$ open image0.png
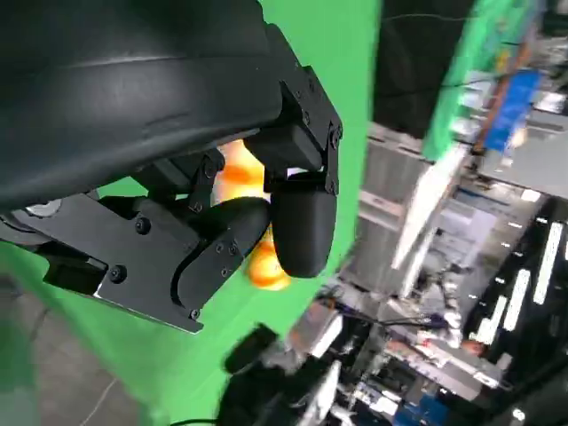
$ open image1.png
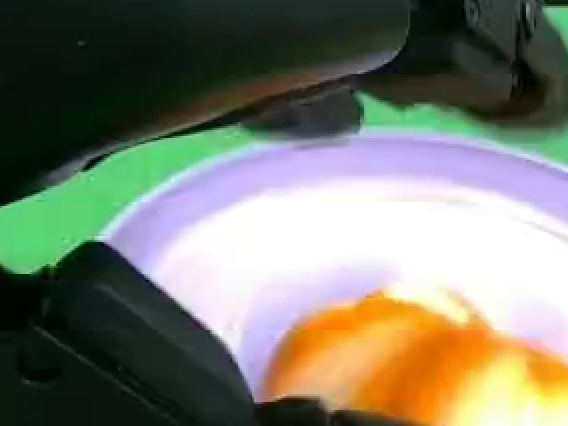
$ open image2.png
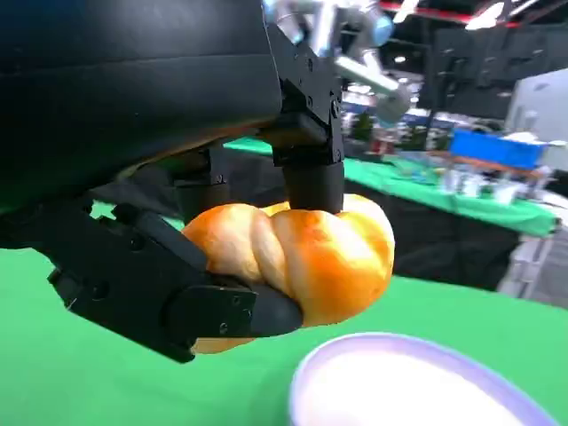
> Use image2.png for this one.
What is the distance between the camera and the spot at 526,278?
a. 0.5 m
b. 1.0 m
b.
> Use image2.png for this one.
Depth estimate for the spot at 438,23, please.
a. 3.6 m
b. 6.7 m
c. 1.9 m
a.
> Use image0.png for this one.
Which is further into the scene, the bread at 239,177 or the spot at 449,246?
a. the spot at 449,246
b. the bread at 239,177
a.
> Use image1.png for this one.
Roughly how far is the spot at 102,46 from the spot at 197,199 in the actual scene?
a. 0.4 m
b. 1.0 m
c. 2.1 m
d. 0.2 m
d.
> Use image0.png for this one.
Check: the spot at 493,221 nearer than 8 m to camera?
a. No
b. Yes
b.
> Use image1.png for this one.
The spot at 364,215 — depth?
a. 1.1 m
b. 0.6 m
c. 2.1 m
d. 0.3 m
d.
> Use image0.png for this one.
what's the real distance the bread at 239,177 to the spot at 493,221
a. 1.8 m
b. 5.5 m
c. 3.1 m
b.
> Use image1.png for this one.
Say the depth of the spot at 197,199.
0.3 m.
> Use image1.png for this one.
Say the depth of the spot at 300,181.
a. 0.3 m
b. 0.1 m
a.
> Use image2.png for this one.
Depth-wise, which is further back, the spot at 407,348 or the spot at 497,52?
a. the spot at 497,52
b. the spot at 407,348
a.
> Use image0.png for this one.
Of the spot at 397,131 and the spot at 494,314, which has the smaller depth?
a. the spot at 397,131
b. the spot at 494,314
a.
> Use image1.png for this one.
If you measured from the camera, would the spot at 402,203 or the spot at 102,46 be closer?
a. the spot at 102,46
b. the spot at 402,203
a.
